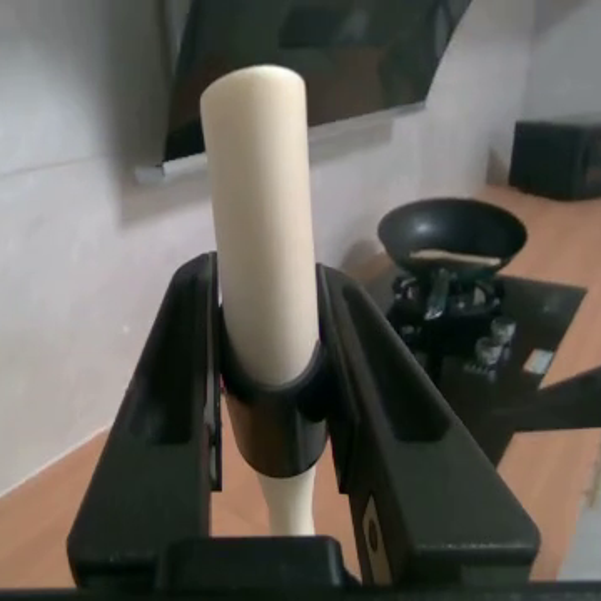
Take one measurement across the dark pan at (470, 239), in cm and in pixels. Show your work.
Real span ≈ 26.8 cm
Edges: (381, 239), (526, 239)
Apparent span = 526 - 381 = 145 px
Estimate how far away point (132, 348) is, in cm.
84.6
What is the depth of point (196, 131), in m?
0.676
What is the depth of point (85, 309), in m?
0.756
